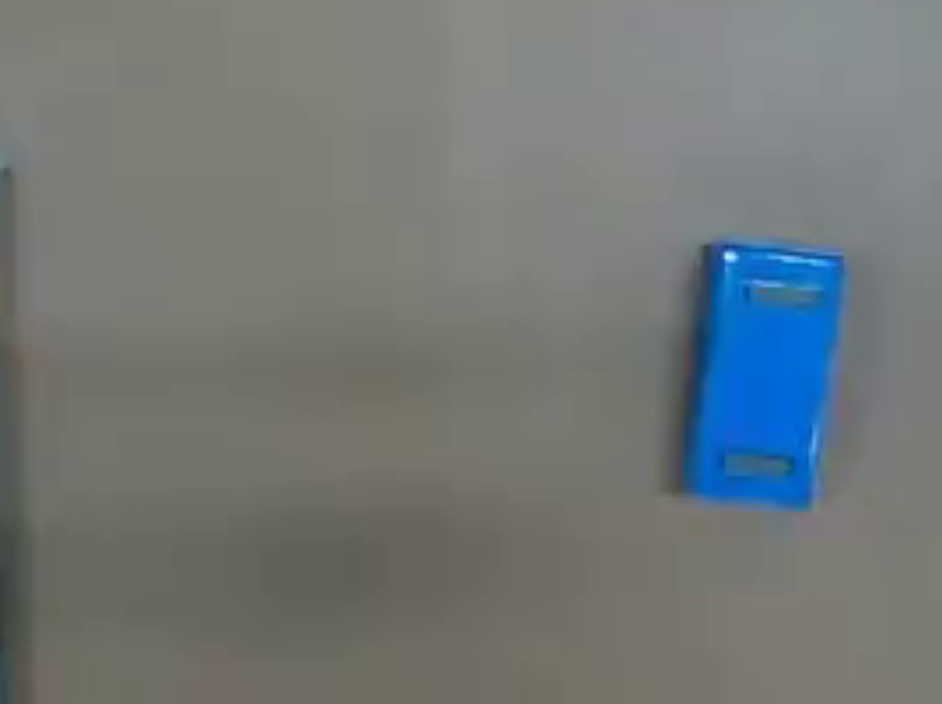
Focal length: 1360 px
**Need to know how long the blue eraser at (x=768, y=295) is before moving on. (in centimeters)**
About 10.8 cm, I think.

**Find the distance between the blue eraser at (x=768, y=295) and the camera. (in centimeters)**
Roughly 56.1 cm.

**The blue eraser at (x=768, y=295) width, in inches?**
Probably around 2.1 in.

